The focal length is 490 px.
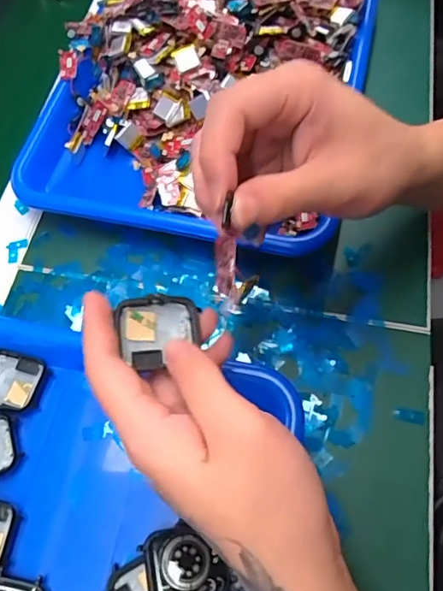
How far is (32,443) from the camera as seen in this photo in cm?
30.8

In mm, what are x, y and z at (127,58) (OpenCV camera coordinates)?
(-78, -191, 385)

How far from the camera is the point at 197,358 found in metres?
0.222

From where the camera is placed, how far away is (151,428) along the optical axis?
0.200m

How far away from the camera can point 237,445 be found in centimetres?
19.3

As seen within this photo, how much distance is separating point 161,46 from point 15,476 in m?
0.329

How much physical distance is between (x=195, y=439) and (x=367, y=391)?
0.164m

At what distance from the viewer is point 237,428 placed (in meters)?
0.196

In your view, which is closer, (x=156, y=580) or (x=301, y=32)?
(x=156, y=580)

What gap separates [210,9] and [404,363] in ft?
0.967

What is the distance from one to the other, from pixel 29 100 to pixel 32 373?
1.084m

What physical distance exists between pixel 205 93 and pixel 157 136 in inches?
2.12

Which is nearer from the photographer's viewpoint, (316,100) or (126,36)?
(316,100)

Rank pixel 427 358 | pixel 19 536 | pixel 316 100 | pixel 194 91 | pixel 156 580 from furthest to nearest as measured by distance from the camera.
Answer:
pixel 194 91 > pixel 427 358 > pixel 19 536 > pixel 156 580 > pixel 316 100

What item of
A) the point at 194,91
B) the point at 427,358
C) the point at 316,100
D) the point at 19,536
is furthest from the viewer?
the point at 194,91

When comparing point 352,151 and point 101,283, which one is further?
point 101,283

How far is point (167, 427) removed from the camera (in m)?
0.200

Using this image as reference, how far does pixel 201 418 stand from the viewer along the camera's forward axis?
0.199m

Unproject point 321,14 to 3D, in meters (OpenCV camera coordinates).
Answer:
(0.081, -0.233, 0.405)

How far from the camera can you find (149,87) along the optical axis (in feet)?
1.262

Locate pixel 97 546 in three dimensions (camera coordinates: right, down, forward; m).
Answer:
(-0.074, 0.145, 0.287)

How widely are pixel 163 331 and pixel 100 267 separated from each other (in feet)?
0.435

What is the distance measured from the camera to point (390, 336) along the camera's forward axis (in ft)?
1.108
